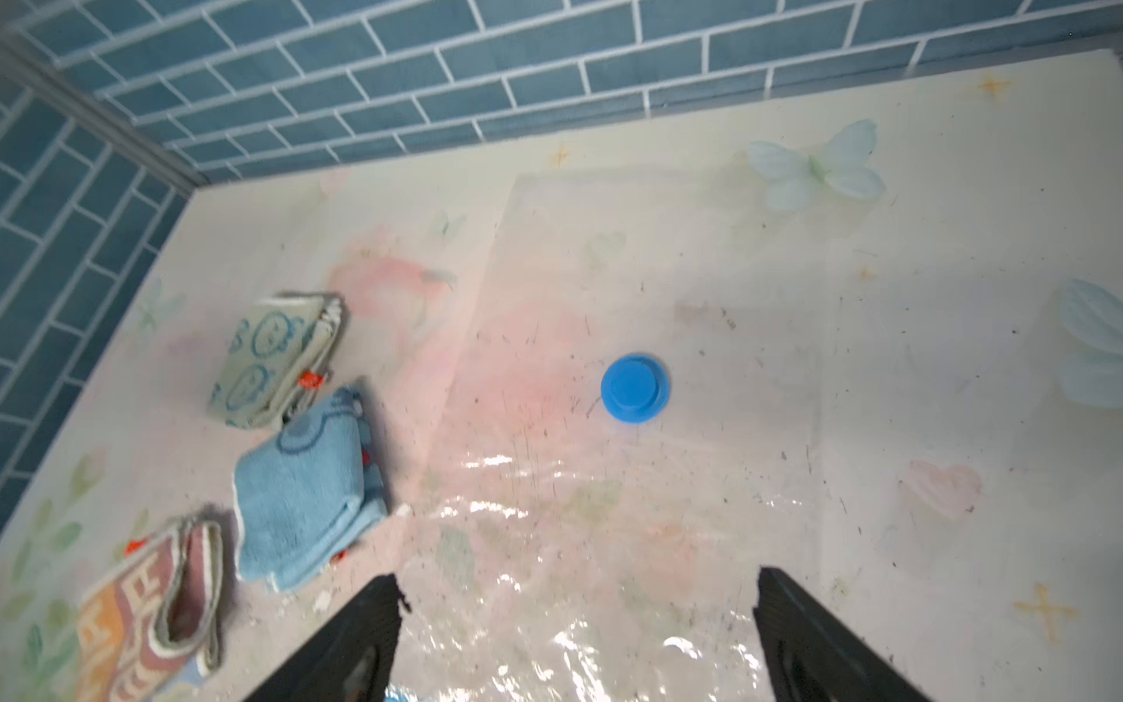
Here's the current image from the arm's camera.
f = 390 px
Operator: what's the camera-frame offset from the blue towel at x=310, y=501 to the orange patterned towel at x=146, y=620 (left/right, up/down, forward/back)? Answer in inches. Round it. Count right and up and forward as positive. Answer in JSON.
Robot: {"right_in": -6, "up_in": -4, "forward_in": 0}
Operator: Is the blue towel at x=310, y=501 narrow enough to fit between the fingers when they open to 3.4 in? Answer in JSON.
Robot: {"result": false}
